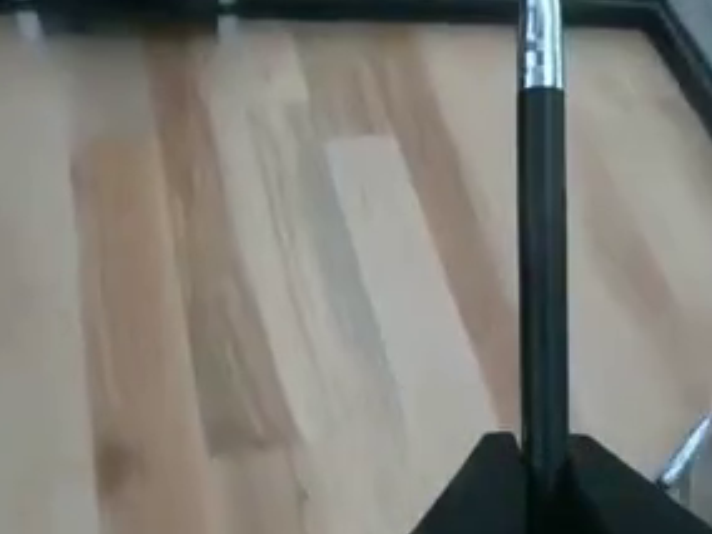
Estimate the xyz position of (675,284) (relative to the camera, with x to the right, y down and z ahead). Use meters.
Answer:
(0.182, 0.010, 0.445)

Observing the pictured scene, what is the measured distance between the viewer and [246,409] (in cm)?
35.8

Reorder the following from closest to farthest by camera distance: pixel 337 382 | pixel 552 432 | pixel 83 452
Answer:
1. pixel 552 432
2. pixel 83 452
3. pixel 337 382

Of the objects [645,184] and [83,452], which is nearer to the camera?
[83,452]

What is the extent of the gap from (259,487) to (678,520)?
0.923 ft

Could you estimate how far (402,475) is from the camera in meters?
0.35

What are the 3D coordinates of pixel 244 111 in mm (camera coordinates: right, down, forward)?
(-59, -85, 470)

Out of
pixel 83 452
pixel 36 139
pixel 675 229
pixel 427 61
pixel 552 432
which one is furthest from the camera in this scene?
pixel 427 61

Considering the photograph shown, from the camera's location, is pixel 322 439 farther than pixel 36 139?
No

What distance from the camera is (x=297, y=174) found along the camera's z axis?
1.471ft

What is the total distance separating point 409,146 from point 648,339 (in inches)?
6.84

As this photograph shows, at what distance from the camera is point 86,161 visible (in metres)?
0.43

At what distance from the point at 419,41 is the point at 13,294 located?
298mm

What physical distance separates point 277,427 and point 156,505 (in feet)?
0.19

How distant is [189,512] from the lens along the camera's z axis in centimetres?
32.7

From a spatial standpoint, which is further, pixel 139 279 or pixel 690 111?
pixel 690 111

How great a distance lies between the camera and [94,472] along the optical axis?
0.33 metres

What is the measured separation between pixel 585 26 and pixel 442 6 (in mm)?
113

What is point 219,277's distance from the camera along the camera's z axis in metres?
0.40

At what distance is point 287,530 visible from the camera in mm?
328

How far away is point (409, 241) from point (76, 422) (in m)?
0.18

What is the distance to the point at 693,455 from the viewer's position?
37.4 centimetres

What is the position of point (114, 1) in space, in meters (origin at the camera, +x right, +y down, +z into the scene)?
(-0.133, -0.148, 0.486)
